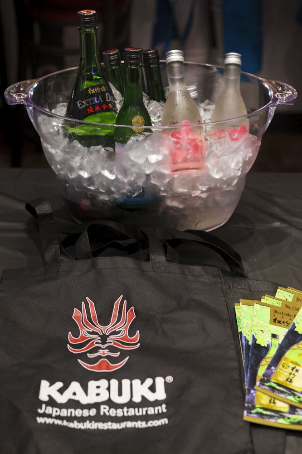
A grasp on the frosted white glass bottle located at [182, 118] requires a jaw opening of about 0.062 m.
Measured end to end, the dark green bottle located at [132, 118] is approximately 0.256 m.
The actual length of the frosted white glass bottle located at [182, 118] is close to 0.188 m.
